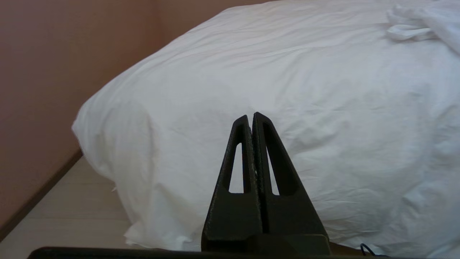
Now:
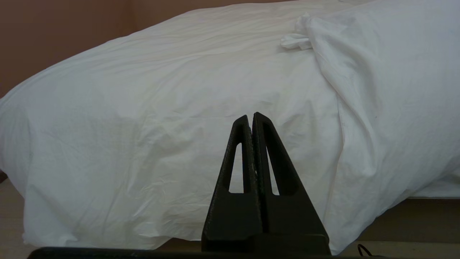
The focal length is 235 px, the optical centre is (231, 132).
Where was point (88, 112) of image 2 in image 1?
[216, 106]
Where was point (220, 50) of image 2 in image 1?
[320, 43]
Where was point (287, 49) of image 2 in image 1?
[399, 41]
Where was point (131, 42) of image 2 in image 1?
[214, 37]
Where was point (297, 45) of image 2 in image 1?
[416, 35]
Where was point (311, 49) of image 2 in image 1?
[434, 39]
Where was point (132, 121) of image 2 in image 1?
[269, 115]
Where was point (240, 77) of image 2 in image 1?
[376, 68]
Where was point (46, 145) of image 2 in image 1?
[171, 142]
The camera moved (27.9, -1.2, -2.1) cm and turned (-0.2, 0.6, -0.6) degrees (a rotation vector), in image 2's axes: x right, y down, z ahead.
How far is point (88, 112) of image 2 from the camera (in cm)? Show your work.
Match in image 1: (216, 106)
Lens distortion: small
Corrected for the turn = (216, 106) rotated by (0.2, -0.6, 0.6) degrees = (214, 105)
Disparity in x = 214 - 88 = 126 px
Pixels from centre = 214 - 231 = -17 px
Depth = (focal length * move right - pixels from centre * move ahead) / disparity = (235 * 27.9 - (-17) * (-2.1)) / 126 = (6556.5 - 35.7) / 126 = 6520.8 / 126 = 51.8 cm
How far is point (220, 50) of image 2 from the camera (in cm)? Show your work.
Match in image 1: (320, 43)
Lens distortion: small
Corrected for the turn = (320, 43) rotated by (0.2, -0.6, 0.6) degrees = (318, 43)
Disparity in x = 318 - 220 = 98 px
Pixels from centre = 318 - 231 = 87 px
Depth = (focal length * move right - pixels from centre * move ahead) / disparity = (235 * 27.9 - 87 * (-2.1)) / 98 = (6556.5 - (-182.7)) / 98 = 6739.2 / 98 = 68.8 cm
